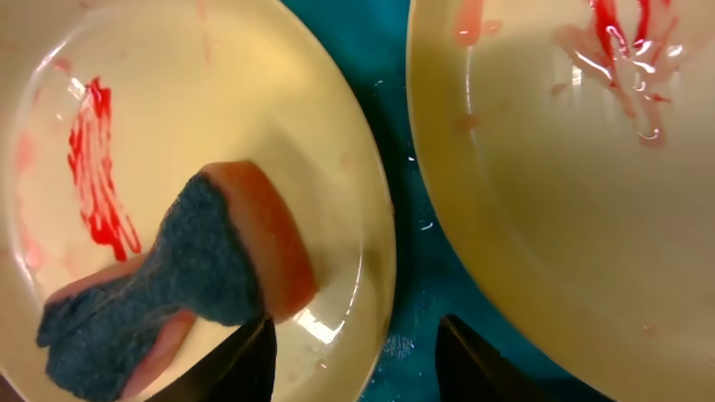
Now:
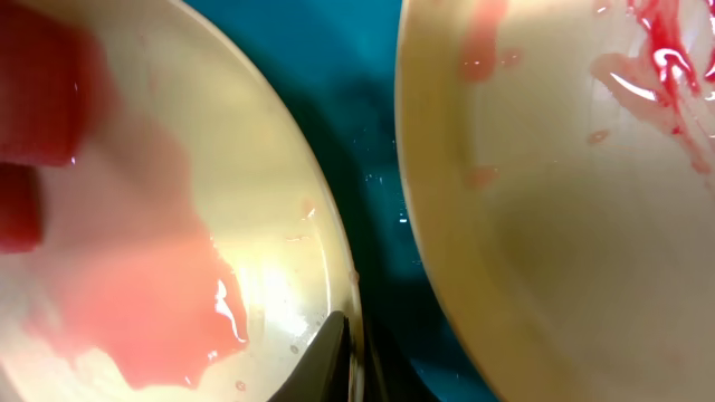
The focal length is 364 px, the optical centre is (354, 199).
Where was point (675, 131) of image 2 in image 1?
[612, 85]
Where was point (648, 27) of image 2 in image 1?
[594, 6]
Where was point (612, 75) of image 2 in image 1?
[567, 41]
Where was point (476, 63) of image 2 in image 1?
[466, 32]
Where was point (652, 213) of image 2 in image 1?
[596, 149]
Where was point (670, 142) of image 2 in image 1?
[609, 93]
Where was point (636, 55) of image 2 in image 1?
[585, 26]
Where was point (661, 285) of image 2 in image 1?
[601, 204]
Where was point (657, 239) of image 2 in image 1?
[598, 169]
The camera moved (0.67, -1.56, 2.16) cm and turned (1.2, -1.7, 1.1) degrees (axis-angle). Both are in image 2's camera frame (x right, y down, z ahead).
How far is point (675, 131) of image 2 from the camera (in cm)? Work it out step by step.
Same point in image 1: (612, 85)
Lens distortion: small
Corrected for the turn = (612, 85) rotated by (-1.2, 1.7, -1.1) degrees = (625, 86)
Parallax in x = 625 - 675 = -50 px
Pixels from centre = 625 - 354 = 271 px
Depth = (focal length × move right - pixels from centre × move ahead) / parallax = (364 × 0.67 - 271 × 2.16) / (-50) = (243.88 - 585.36) / (-50) = -341.48 / (-50) = 6.8 cm
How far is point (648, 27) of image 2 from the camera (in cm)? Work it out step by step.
Same point in image 1: (594, 6)
Lens distortion: small
Corrected for the turn = (594, 6) rotated by (-1.2, 1.7, -1.1) degrees = (603, 7)
Parallax in x = 603 - 648 = -45 px
Pixels from centre = 603 - 354 = 249 px
Depth = (focal length × move right - pixels from centre × move ahead) / parallax = (364 × 0.67 - 249 × 2.16) / (-45) = (243.88 - 537.84) / (-45) = -293.96 / (-45) = 6.5 cm
